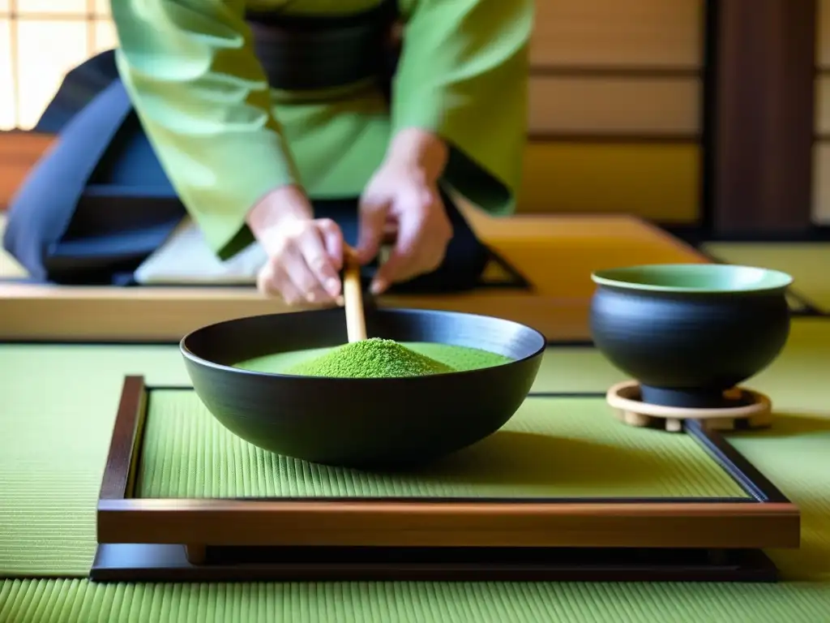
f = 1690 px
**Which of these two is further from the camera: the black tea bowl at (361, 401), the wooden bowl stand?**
The wooden bowl stand.

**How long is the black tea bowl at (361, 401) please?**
0.209 metres.

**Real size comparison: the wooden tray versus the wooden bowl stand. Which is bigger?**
The wooden tray.

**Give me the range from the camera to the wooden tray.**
0.997 metres.

